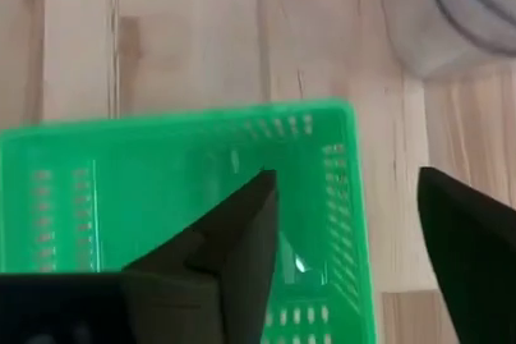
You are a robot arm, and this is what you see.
The off-center distance of the green basket at (105,183) from the gripper centerline is 129 mm left.
Depth-wise, along the approach, the green basket at (105,183) lies in front of the fingers by 111 mm.
